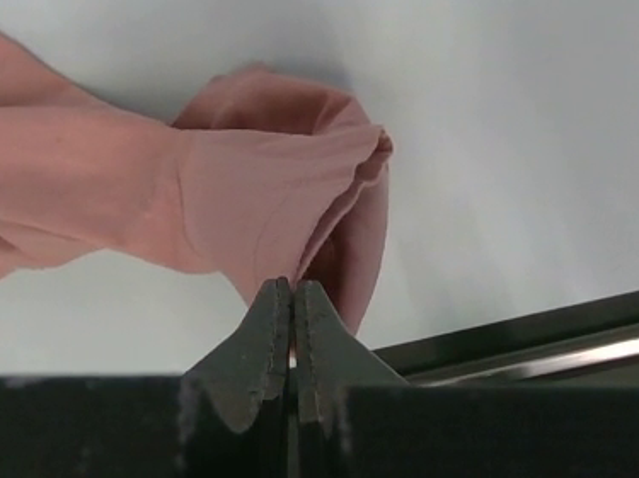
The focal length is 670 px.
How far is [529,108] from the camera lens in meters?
0.414

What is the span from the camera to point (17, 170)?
445 mm

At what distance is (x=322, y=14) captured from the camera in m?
0.420

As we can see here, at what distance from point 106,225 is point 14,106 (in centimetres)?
10.7

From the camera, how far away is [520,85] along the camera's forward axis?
41.1 cm

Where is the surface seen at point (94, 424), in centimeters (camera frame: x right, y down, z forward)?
(-1.5, 1.2, 4.4)

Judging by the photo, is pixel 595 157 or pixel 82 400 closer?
pixel 82 400

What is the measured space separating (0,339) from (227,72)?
0.944 ft

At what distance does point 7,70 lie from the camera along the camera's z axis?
0.451 m

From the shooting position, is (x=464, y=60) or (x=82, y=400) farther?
(x=464, y=60)

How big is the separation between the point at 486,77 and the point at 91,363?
0.364 metres

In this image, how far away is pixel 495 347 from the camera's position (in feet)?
1.496

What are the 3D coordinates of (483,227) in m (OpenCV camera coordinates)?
(0.109, -0.009, 0.438)

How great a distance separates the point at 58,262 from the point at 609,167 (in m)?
0.385

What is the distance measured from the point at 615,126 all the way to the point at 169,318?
335mm

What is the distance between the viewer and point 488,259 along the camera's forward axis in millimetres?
444

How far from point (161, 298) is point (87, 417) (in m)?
0.455

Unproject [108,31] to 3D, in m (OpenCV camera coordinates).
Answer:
(-0.150, -0.147, 0.445)

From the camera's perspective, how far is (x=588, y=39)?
398mm

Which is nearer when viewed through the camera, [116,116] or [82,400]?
[82,400]

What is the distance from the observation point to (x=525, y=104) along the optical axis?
16.28 inches
